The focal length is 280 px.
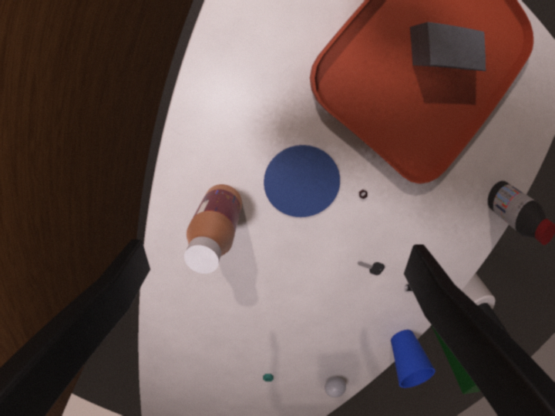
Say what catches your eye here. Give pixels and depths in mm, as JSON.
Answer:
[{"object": "tray", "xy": [417, 97], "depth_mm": 264}, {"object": "bottle", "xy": [213, 228], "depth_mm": 239}, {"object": "coaster", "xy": [301, 181], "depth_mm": 309}, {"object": "nut", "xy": [364, 196], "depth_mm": 319}, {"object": "block", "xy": [448, 46], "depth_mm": 201}, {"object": "cup", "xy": [410, 360], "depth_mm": 380}]

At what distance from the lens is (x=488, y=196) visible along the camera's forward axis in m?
0.321

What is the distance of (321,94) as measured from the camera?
10.49 inches

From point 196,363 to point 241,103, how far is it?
49.1 cm

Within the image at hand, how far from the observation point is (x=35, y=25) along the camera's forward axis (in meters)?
0.272

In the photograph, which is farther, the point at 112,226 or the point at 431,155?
the point at 112,226

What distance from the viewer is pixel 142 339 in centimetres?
45.7

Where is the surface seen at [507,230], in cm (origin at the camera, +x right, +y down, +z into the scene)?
(151.5, 15.0, 138.8)

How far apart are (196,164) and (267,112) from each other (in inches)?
3.92

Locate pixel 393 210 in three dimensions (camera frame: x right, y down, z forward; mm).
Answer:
(147, 3, 331)

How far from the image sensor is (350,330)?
1.433 ft

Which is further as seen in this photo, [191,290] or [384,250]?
[191,290]

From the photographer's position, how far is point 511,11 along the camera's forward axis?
0.653 feet

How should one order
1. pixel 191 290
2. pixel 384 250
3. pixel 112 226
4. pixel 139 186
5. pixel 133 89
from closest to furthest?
pixel 384 250
pixel 191 290
pixel 133 89
pixel 112 226
pixel 139 186

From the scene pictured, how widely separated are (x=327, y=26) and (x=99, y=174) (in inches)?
32.18

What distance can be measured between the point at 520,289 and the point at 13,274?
3.014m

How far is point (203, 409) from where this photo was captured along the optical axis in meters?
0.611

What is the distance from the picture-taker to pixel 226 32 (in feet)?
0.783
